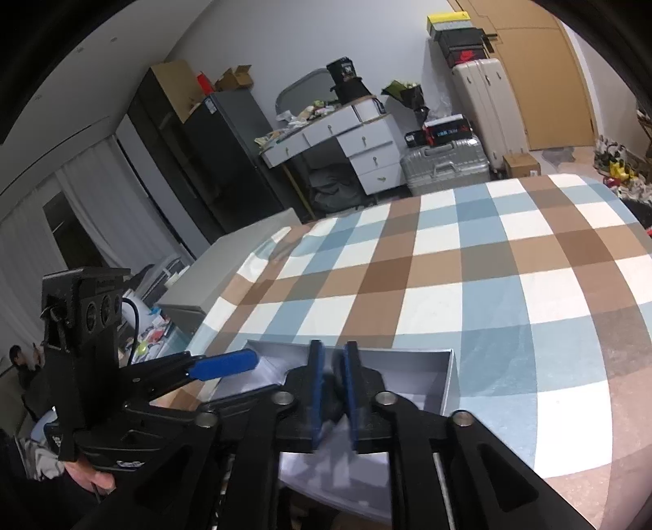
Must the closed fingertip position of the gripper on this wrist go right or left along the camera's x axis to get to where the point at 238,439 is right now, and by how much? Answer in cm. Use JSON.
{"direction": "left", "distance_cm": 3.0}

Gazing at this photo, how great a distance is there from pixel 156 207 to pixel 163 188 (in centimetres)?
37.1

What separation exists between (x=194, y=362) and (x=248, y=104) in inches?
91.39

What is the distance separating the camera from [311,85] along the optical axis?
59.67 inches

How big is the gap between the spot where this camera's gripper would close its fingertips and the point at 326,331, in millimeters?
156

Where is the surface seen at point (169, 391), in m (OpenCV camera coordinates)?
(-0.127, 0.084, 0.153)

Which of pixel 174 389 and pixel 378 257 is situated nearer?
pixel 174 389

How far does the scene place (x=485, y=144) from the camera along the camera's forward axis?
3.559 feet

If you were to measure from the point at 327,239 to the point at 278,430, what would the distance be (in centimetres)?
43.6

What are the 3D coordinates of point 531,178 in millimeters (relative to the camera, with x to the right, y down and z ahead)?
(346, -182, 307)

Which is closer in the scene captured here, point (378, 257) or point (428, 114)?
point (378, 257)

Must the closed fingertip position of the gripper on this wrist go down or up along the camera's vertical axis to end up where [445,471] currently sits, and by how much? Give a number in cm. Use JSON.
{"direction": "down", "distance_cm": 1.9}

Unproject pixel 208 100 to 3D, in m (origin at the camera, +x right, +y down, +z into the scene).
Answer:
(-0.979, -1.433, 1.404)

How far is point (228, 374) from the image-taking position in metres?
0.190

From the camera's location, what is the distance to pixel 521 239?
0.232m

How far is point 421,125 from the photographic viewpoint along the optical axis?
1.448 metres

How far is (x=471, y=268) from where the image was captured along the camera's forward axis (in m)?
0.245

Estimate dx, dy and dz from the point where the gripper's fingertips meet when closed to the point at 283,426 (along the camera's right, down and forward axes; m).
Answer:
(-0.017, 0.008, -0.061)

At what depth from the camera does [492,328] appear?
18.0 cm

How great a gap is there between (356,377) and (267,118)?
2435mm

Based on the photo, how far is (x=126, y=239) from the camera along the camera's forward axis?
236.3cm

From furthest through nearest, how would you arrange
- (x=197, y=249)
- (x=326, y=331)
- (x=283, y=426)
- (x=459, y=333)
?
(x=197, y=249), (x=326, y=331), (x=459, y=333), (x=283, y=426)

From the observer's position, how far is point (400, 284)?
28.4 centimetres

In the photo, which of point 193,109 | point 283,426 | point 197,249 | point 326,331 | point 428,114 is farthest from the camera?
point 197,249

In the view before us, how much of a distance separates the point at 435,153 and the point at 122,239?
340.7cm

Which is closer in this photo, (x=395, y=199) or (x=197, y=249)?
(x=395, y=199)

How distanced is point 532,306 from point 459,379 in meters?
0.095
